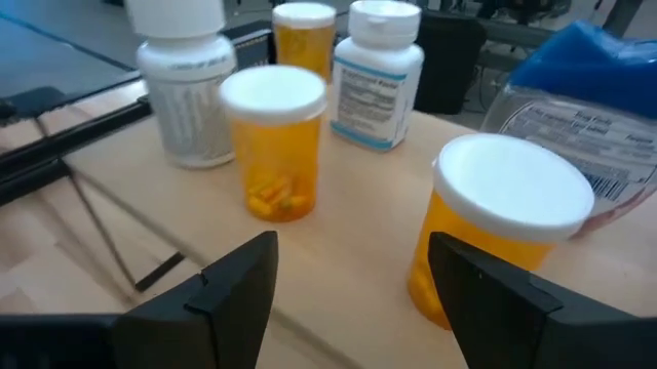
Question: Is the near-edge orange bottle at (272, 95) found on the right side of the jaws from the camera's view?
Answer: Nope.

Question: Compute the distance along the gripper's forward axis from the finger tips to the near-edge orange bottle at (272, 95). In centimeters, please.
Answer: 4.4 cm.

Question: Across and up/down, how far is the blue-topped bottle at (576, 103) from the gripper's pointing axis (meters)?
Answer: Right by 0.093 m, then up by 0.040 m.

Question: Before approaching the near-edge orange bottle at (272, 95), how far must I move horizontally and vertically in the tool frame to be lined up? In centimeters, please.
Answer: Left by 3.2 cm, then up by 4.3 cm.

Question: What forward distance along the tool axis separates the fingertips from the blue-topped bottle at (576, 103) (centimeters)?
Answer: 4.4 cm.

